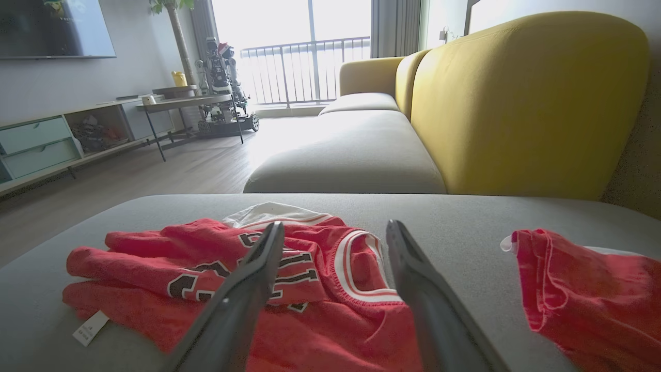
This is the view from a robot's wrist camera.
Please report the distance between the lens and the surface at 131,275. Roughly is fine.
approximately 1 foot
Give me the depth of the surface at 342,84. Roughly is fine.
approximately 9 feet
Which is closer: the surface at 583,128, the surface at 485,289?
the surface at 485,289
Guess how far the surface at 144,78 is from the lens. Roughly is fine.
approximately 9 feet
